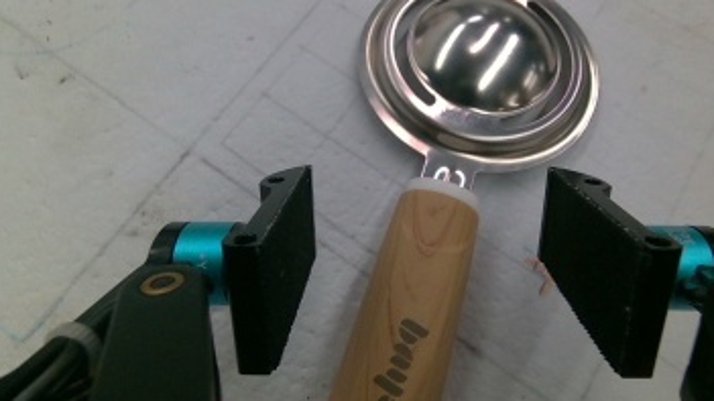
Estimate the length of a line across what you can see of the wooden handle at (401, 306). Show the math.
Real span ≈ 2.1 cm
Edges: (366, 295), (456, 325)
Apparent span = √((456 − 366)² + (325 − 295)²) = 95 px
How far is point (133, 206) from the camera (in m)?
0.120
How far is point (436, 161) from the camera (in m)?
0.120
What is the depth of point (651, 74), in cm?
13.7
